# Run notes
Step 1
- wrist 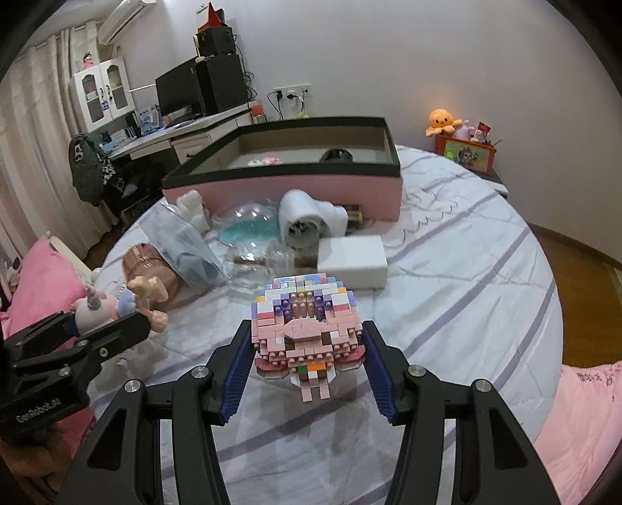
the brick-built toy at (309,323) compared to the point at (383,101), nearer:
brick-built toy at (309,323)
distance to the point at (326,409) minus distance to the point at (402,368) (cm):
3.5
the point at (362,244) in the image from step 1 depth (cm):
17.6
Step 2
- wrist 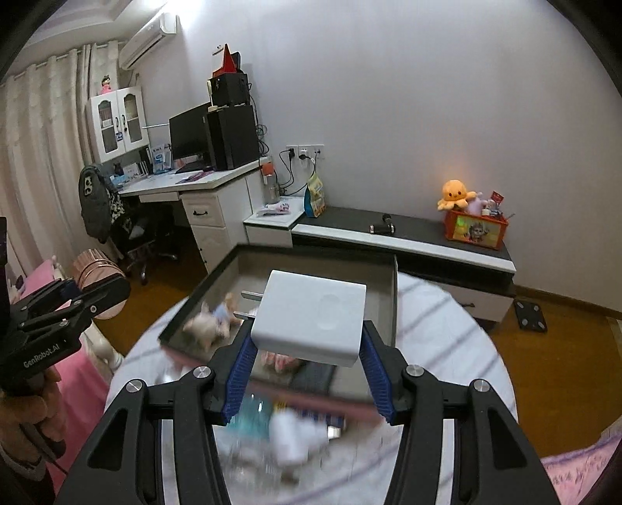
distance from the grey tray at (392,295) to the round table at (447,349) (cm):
10.9
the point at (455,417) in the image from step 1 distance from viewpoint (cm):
6.1
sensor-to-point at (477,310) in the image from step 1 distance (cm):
13.7
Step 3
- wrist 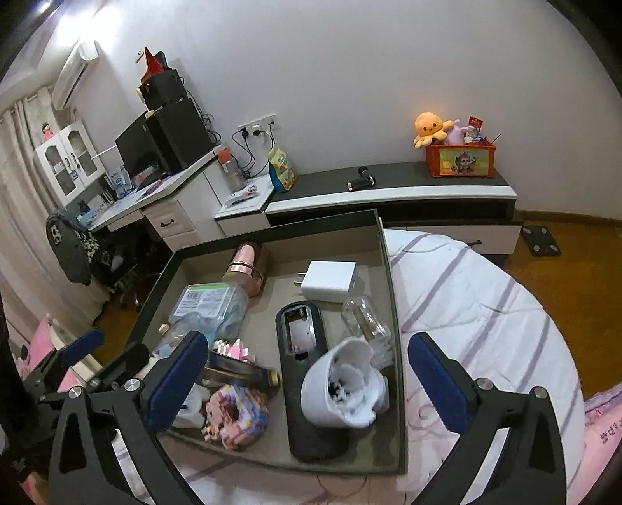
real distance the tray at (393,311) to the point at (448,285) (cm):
9.6
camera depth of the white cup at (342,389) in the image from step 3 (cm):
13.2
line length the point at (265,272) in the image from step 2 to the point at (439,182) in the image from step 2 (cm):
114.3
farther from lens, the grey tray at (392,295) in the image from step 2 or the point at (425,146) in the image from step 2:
point at (425,146) in the image from step 2
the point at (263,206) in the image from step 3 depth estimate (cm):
112.1
